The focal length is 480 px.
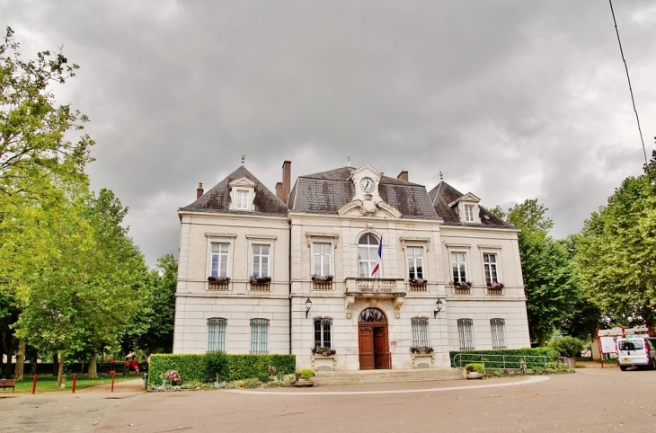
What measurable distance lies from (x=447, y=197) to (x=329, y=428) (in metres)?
23.3

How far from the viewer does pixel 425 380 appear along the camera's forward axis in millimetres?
23031

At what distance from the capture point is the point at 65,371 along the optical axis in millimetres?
39875

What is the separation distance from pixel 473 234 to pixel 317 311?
11143 mm

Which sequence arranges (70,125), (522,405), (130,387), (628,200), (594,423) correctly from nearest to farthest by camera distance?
(594,423), (522,405), (70,125), (130,387), (628,200)

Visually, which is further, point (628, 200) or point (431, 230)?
point (628, 200)

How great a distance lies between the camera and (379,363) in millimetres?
25328

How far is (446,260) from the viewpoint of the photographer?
28.3 metres

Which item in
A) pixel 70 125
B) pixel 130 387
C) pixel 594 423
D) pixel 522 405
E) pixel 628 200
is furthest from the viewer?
pixel 628 200

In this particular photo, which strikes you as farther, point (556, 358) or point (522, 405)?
point (556, 358)

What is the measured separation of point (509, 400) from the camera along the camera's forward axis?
46.2ft

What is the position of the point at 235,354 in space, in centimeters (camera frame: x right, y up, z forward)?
(-442, -661, 2280)

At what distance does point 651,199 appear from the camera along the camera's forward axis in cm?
2655

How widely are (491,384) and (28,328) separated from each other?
70.6ft

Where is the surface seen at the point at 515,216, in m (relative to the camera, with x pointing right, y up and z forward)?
(17.50, -0.04, 44.41)

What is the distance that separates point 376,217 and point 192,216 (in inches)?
395

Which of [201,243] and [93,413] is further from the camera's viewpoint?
[201,243]

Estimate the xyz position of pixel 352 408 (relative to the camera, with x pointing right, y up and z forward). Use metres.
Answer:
(0.70, -5.45, 13.52)

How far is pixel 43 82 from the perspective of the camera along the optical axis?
47.2 ft

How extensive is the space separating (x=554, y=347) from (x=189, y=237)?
23.4 metres

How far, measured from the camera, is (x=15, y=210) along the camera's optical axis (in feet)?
44.4

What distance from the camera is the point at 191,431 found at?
34.0ft

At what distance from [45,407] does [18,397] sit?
15.6 ft
